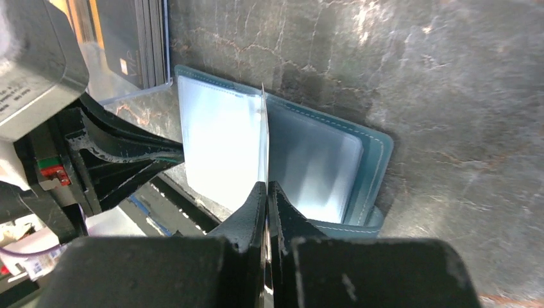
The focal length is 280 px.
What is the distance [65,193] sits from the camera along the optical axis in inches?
5.54

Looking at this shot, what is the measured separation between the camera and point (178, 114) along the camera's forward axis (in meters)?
0.234

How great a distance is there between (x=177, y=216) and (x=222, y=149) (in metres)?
0.154

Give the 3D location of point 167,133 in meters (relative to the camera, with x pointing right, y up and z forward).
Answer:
(-0.097, 0.021, 0.259)

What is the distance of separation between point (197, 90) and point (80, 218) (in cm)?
11.4

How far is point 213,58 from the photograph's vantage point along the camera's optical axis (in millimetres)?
183

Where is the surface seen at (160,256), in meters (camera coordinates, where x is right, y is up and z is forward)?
(-0.013, -0.012, 0.033)

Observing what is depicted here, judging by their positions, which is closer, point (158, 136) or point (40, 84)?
point (40, 84)

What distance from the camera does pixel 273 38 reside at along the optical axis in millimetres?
149

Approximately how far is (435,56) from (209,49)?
0.133 m

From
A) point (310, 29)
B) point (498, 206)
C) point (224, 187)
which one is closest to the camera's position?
point (498, 206)

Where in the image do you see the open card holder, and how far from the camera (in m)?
(375, 160), 0.136 m

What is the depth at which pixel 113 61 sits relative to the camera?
21.9cm

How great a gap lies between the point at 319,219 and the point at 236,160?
0.231 feet

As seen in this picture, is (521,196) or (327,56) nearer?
(521,196)

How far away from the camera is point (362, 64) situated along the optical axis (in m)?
0.124

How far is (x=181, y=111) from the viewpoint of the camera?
0.205m

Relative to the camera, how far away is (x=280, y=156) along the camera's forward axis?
0.170 meters
